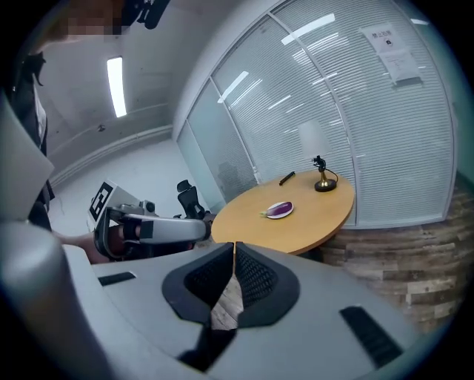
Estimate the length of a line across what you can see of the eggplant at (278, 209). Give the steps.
Actual span ~ 15.9 cm
Endpoints: (264, 215), (292, 204)
Span in the image = sqrt((292 - 264)**2 + (215 - 204)**2) = 30 px
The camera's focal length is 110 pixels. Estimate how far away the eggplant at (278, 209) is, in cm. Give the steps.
Distance from the camera = focal length * actual span / span in the image = 110 * 15.9 / 30 = 58.3 cm
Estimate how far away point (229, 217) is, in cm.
80.0
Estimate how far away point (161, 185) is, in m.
2.632
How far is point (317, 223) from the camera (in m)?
0.377
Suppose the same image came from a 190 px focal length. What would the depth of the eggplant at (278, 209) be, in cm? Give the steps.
Distance from the camera = focal length * actual span / span in the image = 190 * 15.9 / 30 = 100.7 cm
